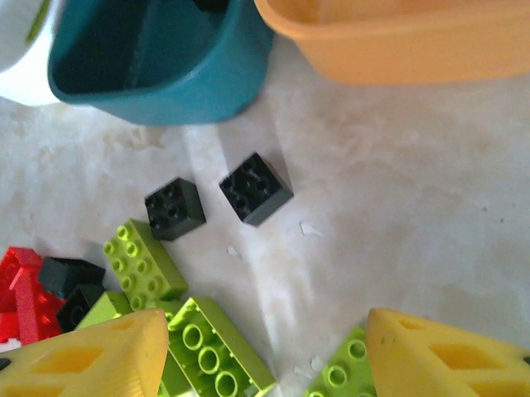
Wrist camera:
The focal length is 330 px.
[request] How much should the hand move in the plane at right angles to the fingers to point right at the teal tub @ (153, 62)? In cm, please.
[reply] 9.7 left, then 5.9 up
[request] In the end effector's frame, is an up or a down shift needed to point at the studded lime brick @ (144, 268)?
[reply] down
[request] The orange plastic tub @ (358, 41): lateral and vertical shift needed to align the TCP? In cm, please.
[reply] 3.9 right, then 7.4 up
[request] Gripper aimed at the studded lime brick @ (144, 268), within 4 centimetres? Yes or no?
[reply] no
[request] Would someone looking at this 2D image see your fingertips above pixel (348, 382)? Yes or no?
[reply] yes
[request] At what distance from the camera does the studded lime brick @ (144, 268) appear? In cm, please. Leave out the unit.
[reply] 21.2
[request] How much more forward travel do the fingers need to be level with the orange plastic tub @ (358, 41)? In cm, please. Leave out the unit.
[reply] 8.5
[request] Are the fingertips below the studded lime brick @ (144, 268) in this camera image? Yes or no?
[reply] yes
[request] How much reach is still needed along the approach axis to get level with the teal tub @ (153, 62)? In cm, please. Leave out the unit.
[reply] 23.9
